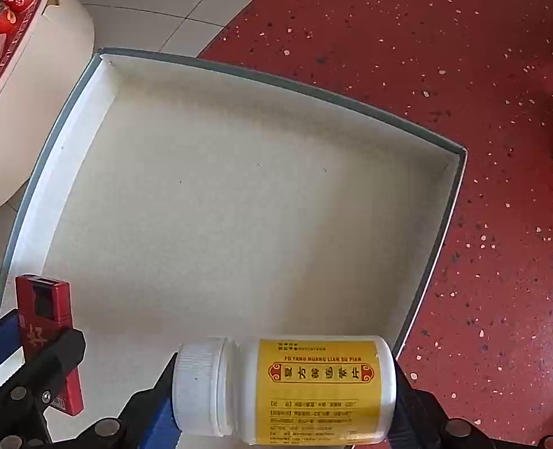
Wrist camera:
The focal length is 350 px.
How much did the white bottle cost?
Can't tell from the photo.

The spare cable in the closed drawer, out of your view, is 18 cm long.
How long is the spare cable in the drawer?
The spare cable is 18 cm long.

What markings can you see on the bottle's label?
The label has lines of printed Chinese characters and some Latin letters.

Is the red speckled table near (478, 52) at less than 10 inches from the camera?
Yep.

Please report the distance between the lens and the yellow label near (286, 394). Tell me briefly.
Relative to the camera, the yellow label near (286, 394) sits at a depth of 3.3 inches.

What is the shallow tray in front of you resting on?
The red table.

